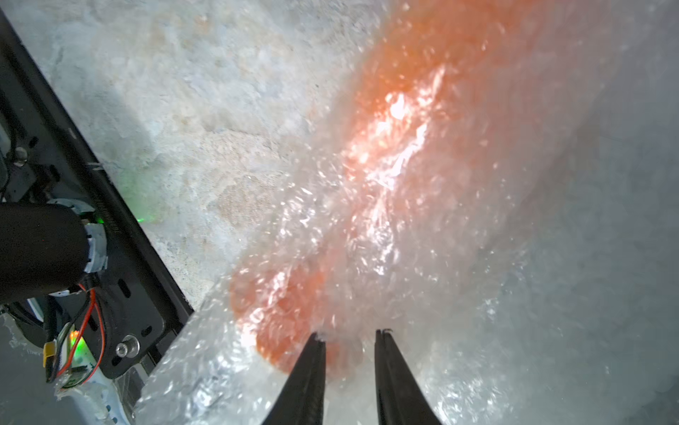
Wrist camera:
From where the picture was taken, pixel 523,185 is about 14.2 cm away.
The image puts pixel 461,335 at a depth of 14.8 cm.
The camera is separated from pixel 586,293 by 13.6 cm.
Between pixel 461,335 and pixel 586,293, the distance is 7.3 cm.
Out of pixel 166,302 and pixel 457,285, the one further from the camera is pixel 166,302.
The distance of pixel 457,285 from pixel 482,286 is about 1.5 cm.
Between pixel 523,185 and pixel 166,302, the distance is 26.2 cm.
The distance between the lens and pixel 303,83 is 16.7 cm.
